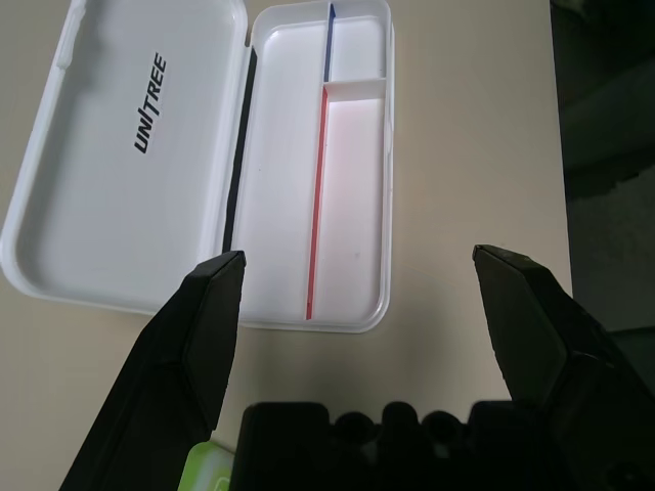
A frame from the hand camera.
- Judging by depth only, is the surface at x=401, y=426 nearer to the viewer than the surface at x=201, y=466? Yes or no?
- Yes.
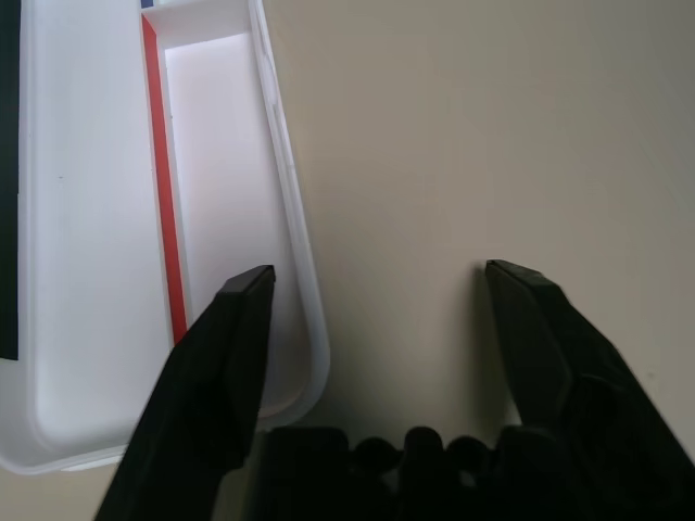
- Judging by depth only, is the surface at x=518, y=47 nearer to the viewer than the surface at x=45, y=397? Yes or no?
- No.
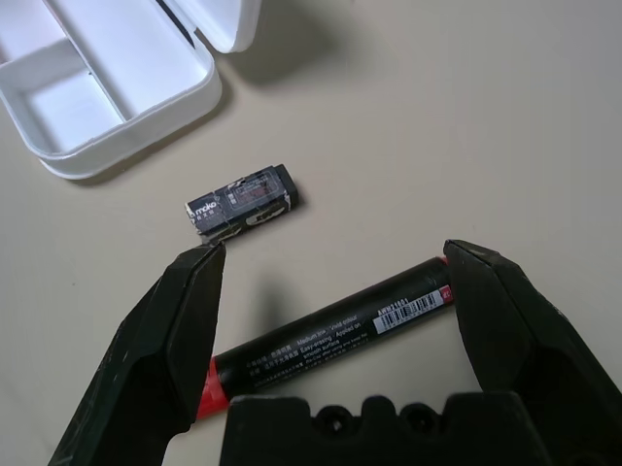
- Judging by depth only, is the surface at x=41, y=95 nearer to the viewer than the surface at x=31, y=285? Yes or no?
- No.
